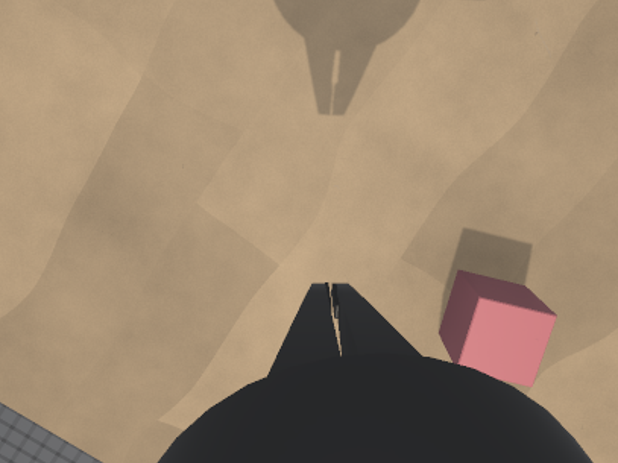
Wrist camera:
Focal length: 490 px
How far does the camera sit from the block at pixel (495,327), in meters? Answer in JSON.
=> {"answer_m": 0.204}
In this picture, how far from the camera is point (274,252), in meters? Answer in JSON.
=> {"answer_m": 0.232}
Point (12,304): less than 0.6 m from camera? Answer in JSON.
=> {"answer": true}
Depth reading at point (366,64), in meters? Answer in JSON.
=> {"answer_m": 0.208}
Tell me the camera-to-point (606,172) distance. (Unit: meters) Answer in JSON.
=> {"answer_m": 0.218}
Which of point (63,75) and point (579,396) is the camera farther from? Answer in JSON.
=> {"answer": "point (579,396)"}
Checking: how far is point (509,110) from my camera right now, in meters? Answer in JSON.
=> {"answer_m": 0.212}
